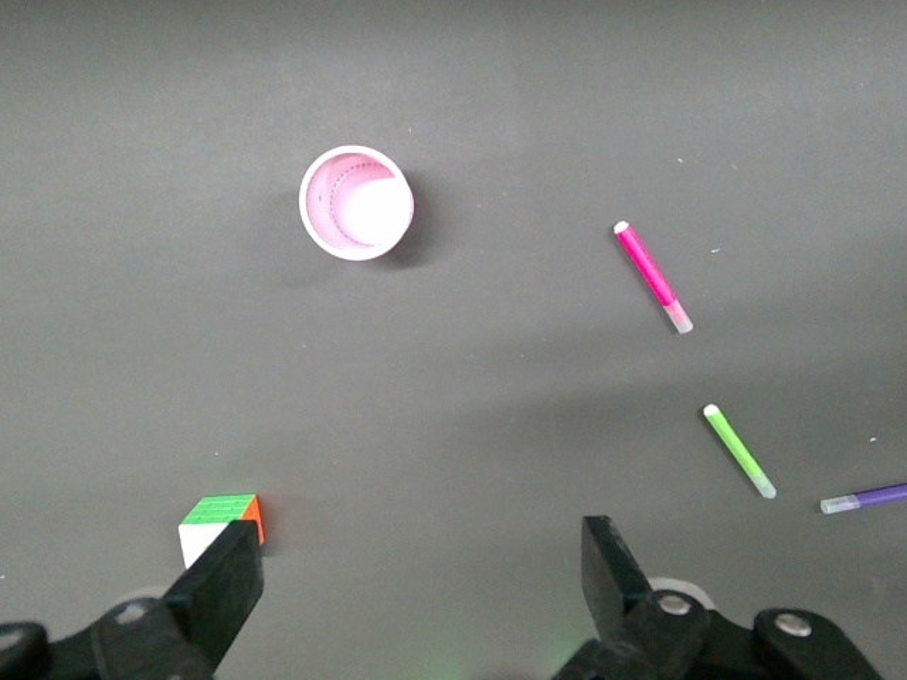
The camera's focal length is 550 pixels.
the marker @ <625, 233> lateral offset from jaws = right 0.17 m
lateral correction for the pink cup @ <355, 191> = left
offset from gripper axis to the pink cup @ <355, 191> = left 0.09 m and up 0.18 m
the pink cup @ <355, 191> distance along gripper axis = 0.38 m
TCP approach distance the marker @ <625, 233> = 0.38 m
